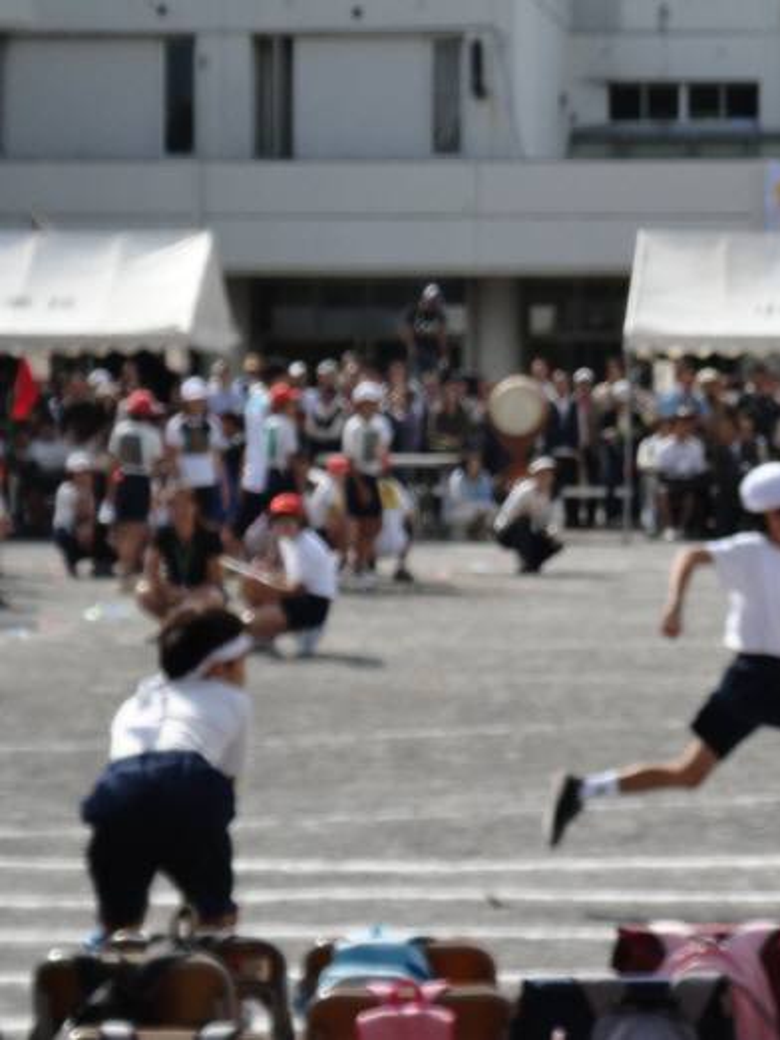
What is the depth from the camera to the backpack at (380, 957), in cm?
787.5
